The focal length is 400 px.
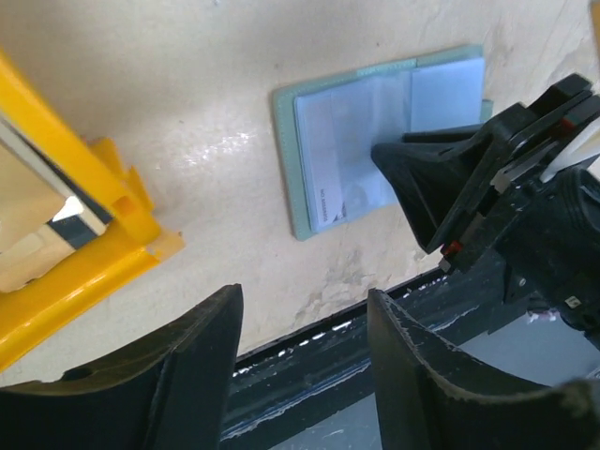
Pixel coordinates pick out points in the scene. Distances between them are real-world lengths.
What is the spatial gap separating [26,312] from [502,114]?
0.740 feet

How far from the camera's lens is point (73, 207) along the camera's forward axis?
0.627 feet

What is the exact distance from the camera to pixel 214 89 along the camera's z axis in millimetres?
219

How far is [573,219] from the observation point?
16.5 cm

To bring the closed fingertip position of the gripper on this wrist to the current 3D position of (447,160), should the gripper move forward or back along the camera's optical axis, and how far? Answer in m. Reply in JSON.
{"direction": "forward", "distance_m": 0.057}

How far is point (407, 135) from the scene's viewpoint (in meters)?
0.27

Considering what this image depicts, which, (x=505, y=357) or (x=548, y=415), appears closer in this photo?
(x=548, y=415)

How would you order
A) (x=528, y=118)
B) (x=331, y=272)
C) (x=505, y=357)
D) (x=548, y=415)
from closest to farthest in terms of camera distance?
(x=548, y=415), (x=528, y=118), (x=331, y=272), (x=505, y=357)

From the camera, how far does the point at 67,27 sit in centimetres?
18.1

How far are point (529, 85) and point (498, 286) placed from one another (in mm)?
216

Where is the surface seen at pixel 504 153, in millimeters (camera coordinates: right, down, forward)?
(84, -29, 160)

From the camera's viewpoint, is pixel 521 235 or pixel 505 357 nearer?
pixel 521 235

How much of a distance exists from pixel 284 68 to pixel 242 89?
2.7cm

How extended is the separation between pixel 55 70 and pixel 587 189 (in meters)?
0.24

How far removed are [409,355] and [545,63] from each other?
0.34 meters

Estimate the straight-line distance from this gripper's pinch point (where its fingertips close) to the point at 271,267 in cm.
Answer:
14.4

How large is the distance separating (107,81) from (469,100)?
23.3cm

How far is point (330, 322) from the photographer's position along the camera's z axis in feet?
1.13

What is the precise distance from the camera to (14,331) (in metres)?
0.18

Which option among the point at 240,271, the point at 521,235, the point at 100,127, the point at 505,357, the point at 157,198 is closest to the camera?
the point at 521,235

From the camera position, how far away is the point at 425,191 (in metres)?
0.24

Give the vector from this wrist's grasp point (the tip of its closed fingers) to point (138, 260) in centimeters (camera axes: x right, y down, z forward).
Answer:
(-7.8, -0.9, 4.9)

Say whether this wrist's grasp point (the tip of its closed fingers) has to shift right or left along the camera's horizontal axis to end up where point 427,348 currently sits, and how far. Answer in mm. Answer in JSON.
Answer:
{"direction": "right", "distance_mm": 26}

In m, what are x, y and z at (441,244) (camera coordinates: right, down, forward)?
(0.081, 0.011, 0.227)

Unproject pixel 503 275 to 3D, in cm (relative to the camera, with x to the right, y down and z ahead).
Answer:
(22.5, 5.5, 42.9)

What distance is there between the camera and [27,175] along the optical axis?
0.18 metres

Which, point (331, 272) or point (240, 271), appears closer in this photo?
point (240, 271)
